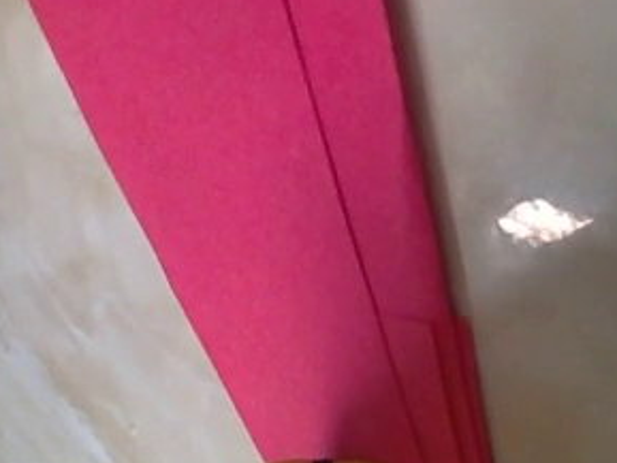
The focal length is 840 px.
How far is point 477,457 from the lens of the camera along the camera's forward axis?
80 mm

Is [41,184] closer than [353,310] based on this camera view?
No

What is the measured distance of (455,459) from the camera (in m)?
0.082

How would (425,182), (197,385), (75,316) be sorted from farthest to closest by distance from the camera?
1. (75,316)
2. (197,385)
3. (425,182)

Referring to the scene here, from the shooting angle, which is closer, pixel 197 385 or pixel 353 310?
pixel 353 310

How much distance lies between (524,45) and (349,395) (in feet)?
0.142

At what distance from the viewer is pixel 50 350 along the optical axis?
0.151m

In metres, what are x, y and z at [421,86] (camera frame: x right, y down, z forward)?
(0.010, -0.013, 0.072)

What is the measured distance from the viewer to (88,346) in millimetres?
139

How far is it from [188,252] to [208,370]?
0.018 metres

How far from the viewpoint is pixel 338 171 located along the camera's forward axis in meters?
0.081

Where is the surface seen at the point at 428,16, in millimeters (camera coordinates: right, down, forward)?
(10, -18, 69)

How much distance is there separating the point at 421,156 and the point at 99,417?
0.299 ft

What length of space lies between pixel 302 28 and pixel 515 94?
0.023 m

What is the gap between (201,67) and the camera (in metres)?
0.091

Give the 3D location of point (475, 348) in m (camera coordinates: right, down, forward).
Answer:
(0.015, 0.011, 0.078)

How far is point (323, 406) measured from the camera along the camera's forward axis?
0.094m

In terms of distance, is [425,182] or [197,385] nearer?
[425,182]

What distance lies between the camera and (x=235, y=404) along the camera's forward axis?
10.8 centimetres

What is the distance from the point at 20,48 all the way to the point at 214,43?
0.048 m

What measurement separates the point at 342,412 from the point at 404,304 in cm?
1.8

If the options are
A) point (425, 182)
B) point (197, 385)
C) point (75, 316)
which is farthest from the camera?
point (75, 316)

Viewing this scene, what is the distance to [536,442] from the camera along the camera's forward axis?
76mm
